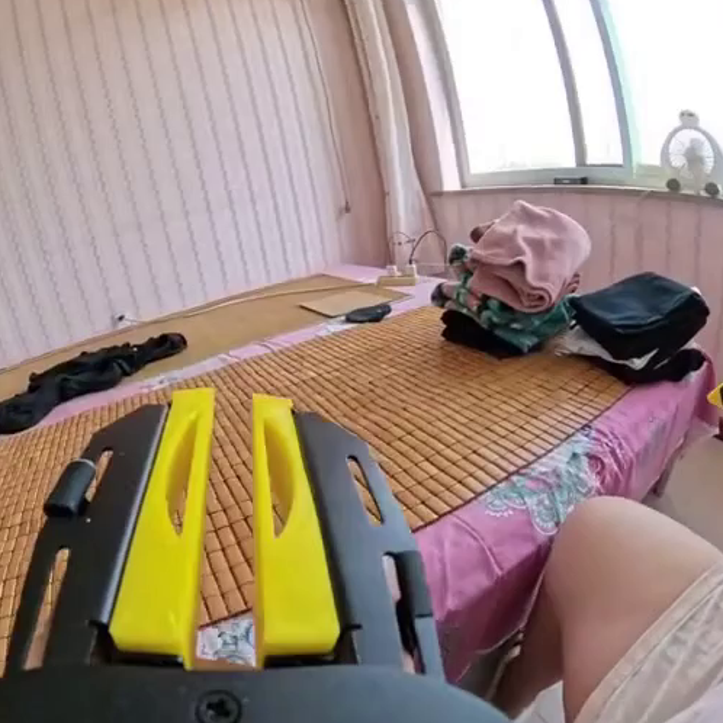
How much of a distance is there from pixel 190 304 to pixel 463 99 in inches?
80.05

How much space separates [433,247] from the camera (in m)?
2.53

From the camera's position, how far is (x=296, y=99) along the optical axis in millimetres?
2195

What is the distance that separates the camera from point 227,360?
1273 millimetres

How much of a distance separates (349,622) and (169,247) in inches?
90.61

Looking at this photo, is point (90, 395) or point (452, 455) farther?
point (90, 395)

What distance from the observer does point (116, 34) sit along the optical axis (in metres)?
1.51

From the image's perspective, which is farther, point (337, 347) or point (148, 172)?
point (148, 172)

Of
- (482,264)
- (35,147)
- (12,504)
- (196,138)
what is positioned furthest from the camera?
(196,138)

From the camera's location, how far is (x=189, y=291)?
2137 millimetres

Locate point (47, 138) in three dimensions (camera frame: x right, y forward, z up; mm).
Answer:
(-1482, 1470, 1200)

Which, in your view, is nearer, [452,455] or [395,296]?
[452,455]

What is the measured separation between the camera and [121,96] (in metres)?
1.64

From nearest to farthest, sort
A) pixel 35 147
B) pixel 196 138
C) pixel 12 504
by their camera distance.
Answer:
pixel 12 504 → pixel 35 147 → pixel 196 138

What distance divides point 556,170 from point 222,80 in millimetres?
1827

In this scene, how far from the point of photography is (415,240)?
2536 millimetres

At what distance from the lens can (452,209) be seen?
7.822 feet

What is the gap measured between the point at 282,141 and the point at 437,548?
2353 mm

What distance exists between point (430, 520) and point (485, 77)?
2.41 m

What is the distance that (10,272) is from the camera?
1.53 meters

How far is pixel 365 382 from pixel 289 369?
25.6cm

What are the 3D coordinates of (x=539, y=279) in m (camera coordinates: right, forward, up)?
(0.432, 0.954, 0.193)

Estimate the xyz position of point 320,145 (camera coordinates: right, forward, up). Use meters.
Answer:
(-0.186, 2.355, 1.329)
